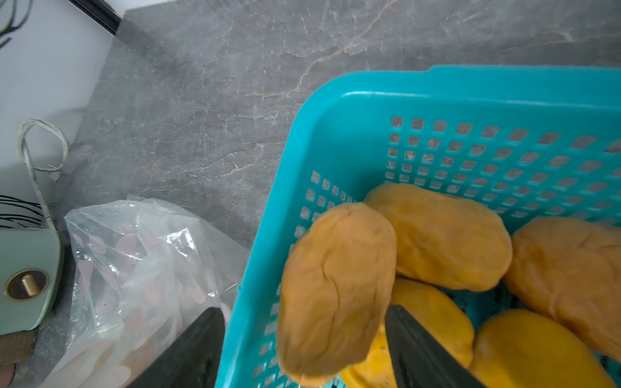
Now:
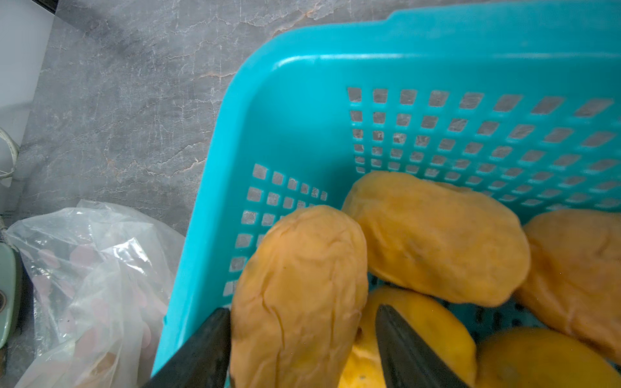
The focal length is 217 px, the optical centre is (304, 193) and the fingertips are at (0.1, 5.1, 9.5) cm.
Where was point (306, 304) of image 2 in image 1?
[358, 278]
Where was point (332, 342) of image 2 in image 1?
[372, 314]
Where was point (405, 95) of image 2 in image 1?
[437, 125]
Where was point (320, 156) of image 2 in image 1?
[358, 169]
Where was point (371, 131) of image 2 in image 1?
[405, 150]
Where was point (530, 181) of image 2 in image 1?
[538, 199]
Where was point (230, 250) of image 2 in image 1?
[290, 238]
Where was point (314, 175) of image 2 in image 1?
[349, 183]
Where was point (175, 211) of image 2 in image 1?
[214, 210]
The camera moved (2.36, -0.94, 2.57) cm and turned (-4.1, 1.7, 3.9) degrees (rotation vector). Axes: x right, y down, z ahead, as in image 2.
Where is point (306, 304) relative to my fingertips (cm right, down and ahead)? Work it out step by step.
Same point in image 1: (358, 278)
Lens distortion: small
Corrected for the turn = (358, 278) rotated by (4.1, -1.7, -3.9) degrees = (355, 257)
Shift in x = 355 - 306 = 49 px
Pixels from centre = 355 - 304 = 51 px
Depth = (focal length * move right - pixels from centre * move ahead) / shift = (217 * 2.36 - 51 * 2.57) / 49 = (512.12 - 131.07) / 49 = 381.05 / 49 = 7.8 cm
Right of the camera ~ 0.1 cm
Down from the camera ~ 3.7 cm
From the fingertips = (right, down, depth) - fingertips = (0.1, 3.7, 7.8) - (0.1, 5.1, 9.5) = (0.0, -1.4, -1.7) cm
Between the fingers? no
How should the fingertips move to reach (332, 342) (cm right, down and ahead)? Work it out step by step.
Same point in image 1: (372, 314)
Lens distortion: small
Corrected for the turn = (372, 314) rotated by (4.1, -1.7, -3.9) degrees = (370, 289)
Shift in y = 289 - 342 = -53 px
Pixels from centre = 289 - 193 = 96 px
Depth = (focal length * move down - pixels from centre * move ahead) / shift = (217 * (-0.94) - 96 * 2.57) / (-53) = (-203.98 - 246.72) / (-53) = -450.7 / (-53) = 8.5 cm
Right of the camera ~ 1.1 cm
Down from the camera ~ 5.5 cm
From the fingertips = (right, down, depth) - fingertips = (1.1, 5.5, 8.5) - (0.1, 5.1, 9.5) = (1.0, 0.4, -1.0) cm
Between the fingers? yes
